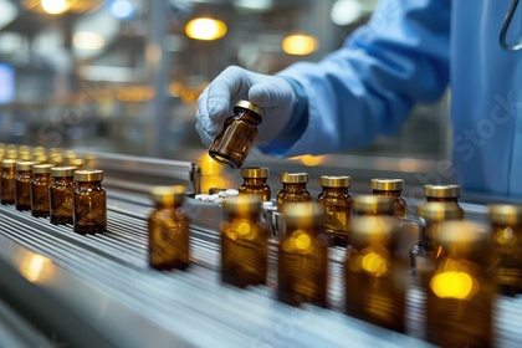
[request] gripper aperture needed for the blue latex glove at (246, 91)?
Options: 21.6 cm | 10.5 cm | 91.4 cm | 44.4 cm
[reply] 10.5 cm
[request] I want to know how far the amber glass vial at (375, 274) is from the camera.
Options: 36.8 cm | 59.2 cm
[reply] 59.2 cm
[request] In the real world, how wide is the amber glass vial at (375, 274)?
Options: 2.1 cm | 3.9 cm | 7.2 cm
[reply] 3.9 cm
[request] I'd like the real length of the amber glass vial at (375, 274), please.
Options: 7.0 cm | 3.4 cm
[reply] 7.0 cm
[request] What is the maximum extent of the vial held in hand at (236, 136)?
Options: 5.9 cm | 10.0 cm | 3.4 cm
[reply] 5.9 cm
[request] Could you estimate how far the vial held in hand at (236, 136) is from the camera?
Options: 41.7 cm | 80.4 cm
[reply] 80.4 cm
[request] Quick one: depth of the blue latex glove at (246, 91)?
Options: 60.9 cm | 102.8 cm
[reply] 102.8 cm
